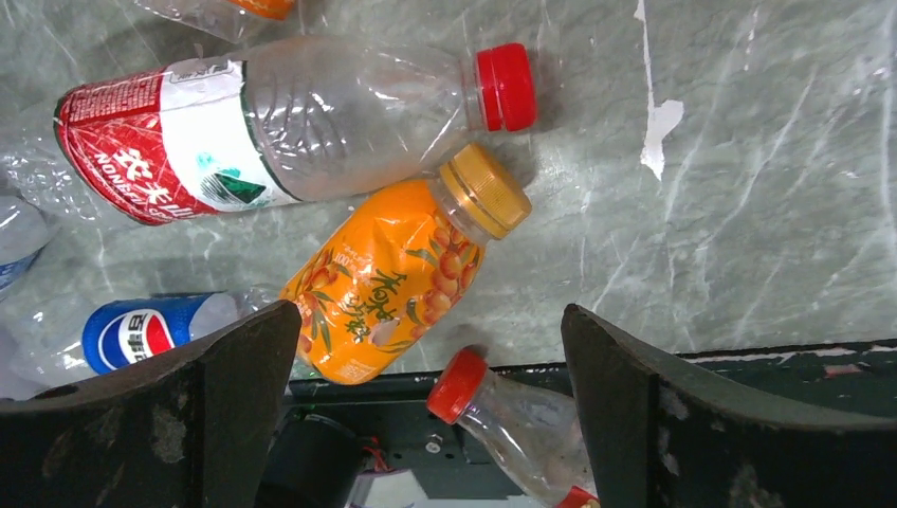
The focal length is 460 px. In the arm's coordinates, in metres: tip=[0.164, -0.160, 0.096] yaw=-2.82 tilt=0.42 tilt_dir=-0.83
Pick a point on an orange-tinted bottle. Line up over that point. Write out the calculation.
Orange-tinted bottle: pixel (387, 275)
Spot straight below the gripper: (449, 255)
Offset right in the picture ≈ -0.024 m
Offset up in the picture ≈ -0.009 m
Picture right, in the arm's axes = (cos(yaw), sin(yaw)) = (cos(-2.82), sin(-2.82)) = (-0.949, -0.316)
Picture up, in the arm's axes = (-sin(yaw), cos(yaw)) = (0.316, -0.949)
Move = offset right × picture right + offset up × picture up = -0.024 × (-0.949, -0.316) + (-0.009) × (0.316, -0.949) = (0.020, 0.016) m
Goal = tip + move = (0.164, -0.160) + (0.020, 0.016) = (0.184, -0.144) m
Distance to move = √(0.020² + 0.016²) = 0.026 m
Lined up already (within 0.02 m)? 0.026 ≥ 0.02, so no
